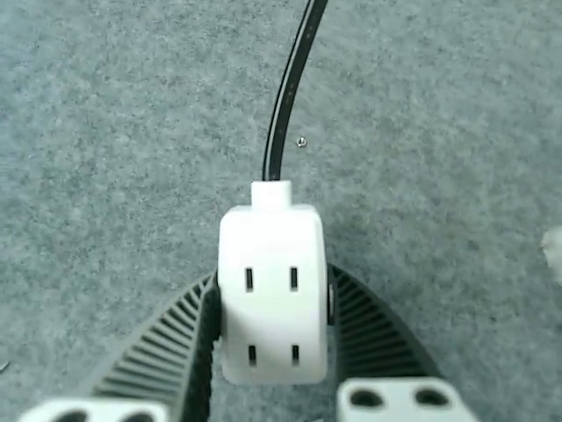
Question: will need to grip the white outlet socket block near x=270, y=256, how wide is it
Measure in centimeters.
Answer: roughly 3.0 cm

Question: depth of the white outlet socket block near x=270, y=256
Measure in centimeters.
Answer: It's 10.8 cm away.

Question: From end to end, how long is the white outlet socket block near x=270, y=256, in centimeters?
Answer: It's 5.7 cm long.

